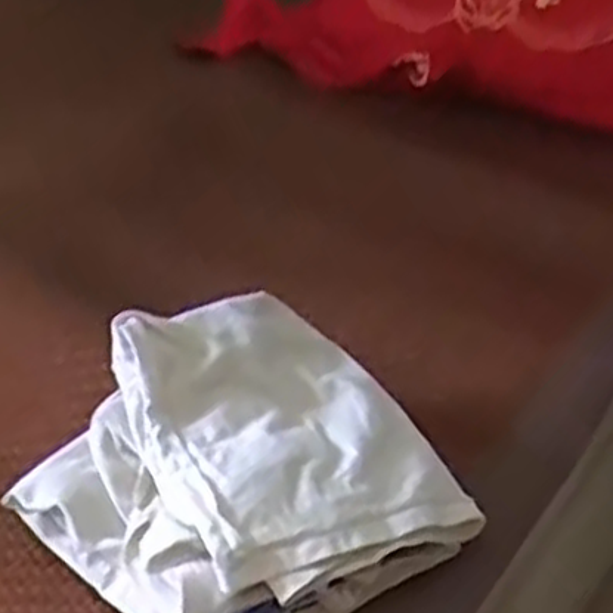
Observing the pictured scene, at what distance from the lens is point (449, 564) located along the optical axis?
556 millimetres

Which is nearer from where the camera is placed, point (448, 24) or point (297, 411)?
point (297, 411)

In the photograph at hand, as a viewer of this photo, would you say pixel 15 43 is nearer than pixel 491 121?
No

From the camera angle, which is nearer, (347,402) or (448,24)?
(347,402)

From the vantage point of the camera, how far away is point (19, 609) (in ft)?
1.718

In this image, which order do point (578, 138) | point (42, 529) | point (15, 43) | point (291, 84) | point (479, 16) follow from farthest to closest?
point (15, 43), point (291, 84), point (479, 16), point (578, 138), point (42, 529)

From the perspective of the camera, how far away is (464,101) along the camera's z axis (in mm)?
1086

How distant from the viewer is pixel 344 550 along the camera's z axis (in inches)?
19.05

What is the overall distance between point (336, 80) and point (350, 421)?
694 millimetres

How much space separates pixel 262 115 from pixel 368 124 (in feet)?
0.501

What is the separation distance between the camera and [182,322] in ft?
1.867

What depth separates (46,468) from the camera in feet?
1.843

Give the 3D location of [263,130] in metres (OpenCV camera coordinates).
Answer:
(-0.050, -0.209, 1.226)

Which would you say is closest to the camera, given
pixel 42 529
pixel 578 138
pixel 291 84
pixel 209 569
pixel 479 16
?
pixel 209 569

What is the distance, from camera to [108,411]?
0.578 m

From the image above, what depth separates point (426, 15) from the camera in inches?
44.53

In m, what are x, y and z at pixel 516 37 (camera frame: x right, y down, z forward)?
(0.224, -0.287, 1.079)

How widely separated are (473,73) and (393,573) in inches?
28.49

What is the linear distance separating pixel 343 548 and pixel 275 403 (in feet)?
0.344

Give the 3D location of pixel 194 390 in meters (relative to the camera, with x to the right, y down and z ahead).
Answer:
(-0.060, 0.045, 0.552)

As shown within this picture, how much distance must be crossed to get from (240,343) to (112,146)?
0.888 meters

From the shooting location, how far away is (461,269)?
38.58 inches

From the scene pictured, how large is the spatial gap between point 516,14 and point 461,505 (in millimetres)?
685
